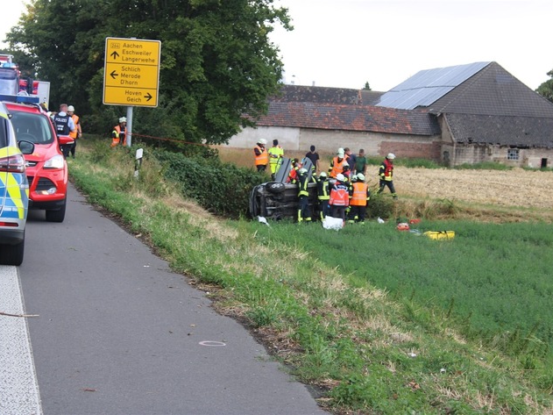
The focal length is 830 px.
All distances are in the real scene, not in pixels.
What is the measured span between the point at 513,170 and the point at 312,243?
42876 mm

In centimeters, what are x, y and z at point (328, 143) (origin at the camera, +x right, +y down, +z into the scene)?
(400, -495, 6398)

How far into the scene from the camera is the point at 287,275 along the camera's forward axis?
32.1 ft

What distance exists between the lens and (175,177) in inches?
922

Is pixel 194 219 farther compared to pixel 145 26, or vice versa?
pixel 145 26

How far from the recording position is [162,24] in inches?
1630

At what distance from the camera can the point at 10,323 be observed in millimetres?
6768

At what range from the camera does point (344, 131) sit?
63.8m

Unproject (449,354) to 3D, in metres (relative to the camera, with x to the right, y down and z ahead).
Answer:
(1.39, 1.18, 6.65)

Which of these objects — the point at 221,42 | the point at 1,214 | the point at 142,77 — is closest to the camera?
the point at 1,214

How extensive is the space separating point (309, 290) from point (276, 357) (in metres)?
2.65

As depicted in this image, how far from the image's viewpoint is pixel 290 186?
2367 centimetres

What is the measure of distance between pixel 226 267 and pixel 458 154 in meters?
54.6

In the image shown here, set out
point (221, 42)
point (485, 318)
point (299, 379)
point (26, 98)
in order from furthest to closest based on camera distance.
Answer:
point (221, 42)
point (26, 98)
point (485, 318)
point (299, 379)

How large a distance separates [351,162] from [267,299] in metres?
21.4

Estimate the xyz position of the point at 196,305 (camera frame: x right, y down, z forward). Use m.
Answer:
(-0.76, 0.94, 7.92)

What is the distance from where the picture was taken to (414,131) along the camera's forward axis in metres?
64.9

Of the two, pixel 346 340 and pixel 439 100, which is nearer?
pixel 346 340

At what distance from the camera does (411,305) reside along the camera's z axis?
10.8 metres

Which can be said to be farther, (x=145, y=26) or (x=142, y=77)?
(x=145, y=26)

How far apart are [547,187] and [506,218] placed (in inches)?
534

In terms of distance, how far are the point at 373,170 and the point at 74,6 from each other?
2446 centimetres

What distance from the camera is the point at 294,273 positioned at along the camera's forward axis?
10.3 meters
